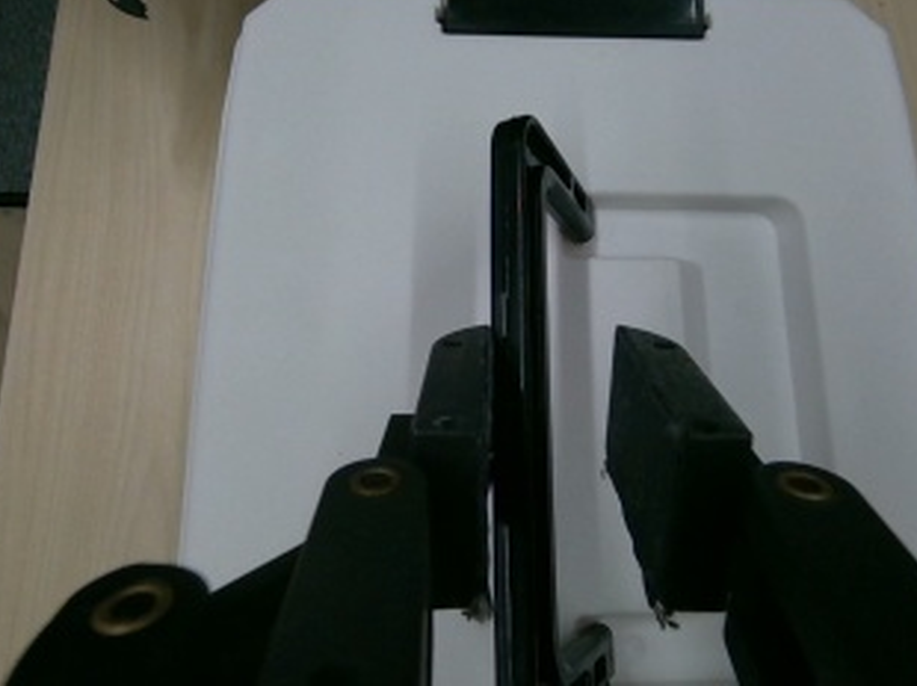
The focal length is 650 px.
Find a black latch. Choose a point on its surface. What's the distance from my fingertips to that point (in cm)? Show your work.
Where the fingertips would meet: at (538, 368), depth: about 11.2 cm
Black latch: at (596, 7), depth: about 17.5 cm
Forward = object depth - fingertip depth = 17.5 - 11.2 = 6.3 cm
Right of the fingertips: about 2.1 cm
Down from the fingertips: about -9.5 cm
Total distance = sqrt(forward^2 + right^2 + down^2) = sqrt(6.3^2 + 2.1^2 + (-9.5)^2) = 11.6 cm
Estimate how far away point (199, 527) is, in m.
0.134
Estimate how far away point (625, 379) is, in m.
0.104
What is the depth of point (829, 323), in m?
0.158
